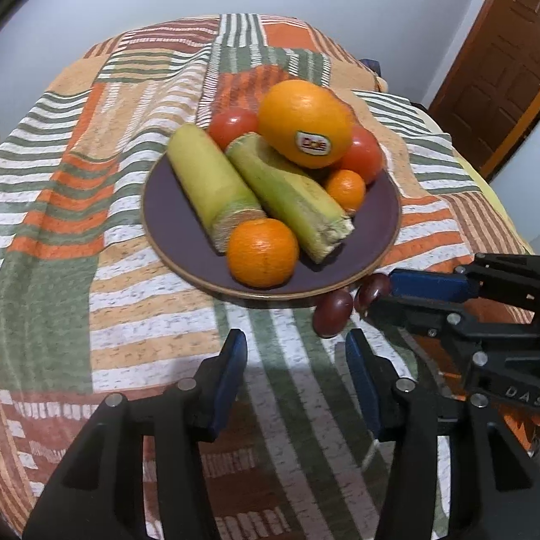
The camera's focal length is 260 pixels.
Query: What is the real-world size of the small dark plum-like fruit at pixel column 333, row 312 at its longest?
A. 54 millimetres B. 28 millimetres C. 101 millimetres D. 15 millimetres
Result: B
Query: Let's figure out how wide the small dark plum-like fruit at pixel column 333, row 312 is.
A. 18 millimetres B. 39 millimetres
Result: A
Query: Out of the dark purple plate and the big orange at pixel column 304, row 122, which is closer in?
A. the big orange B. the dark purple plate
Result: A
